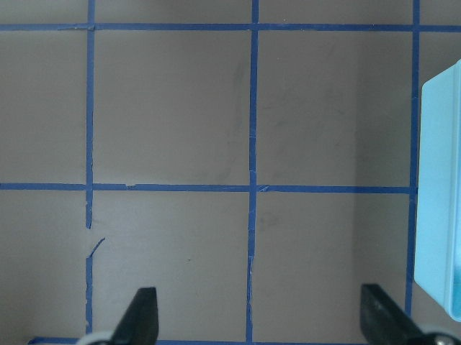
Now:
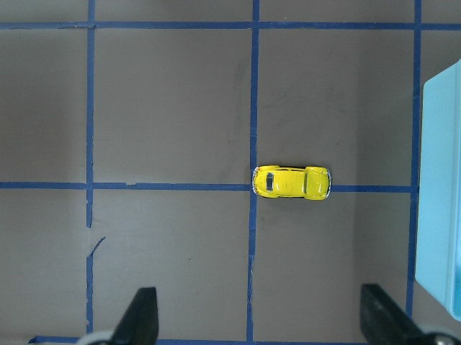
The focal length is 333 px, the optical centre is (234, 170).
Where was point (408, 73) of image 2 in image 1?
[407, 74]
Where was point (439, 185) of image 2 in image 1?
[438, 186]
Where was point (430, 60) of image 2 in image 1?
[428, 61]
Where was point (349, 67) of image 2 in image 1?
[348, 68]
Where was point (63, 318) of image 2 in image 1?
[62, 319]
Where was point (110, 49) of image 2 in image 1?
[110, 50]
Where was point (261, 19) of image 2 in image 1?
[260, 21]
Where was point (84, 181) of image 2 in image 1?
[84, 182]
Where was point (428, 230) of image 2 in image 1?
[427, 231]
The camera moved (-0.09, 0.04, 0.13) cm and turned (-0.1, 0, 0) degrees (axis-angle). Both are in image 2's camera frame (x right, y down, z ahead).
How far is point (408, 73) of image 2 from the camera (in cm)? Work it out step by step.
In image 1: (407, 74)
Lens distortion: small
With the camera's turn undone = (407, 74) rotated by (0.1, 0, 0) degrees = (407, 73)
Shift in x = 407 - 408 = -1 px, too small to triangulate
Depth ≈ 48.8 cm
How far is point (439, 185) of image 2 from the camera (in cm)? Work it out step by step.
In image 1: (438, 186)
Lens distortion: small
With the camera's turn undone = (438, 186) rotated by (0.1, 0, 0) degrees = (438, 185)
Shift in x = 438 - 439 = -1 px, too small to triangulate
Depth ≈ 43.5 cm
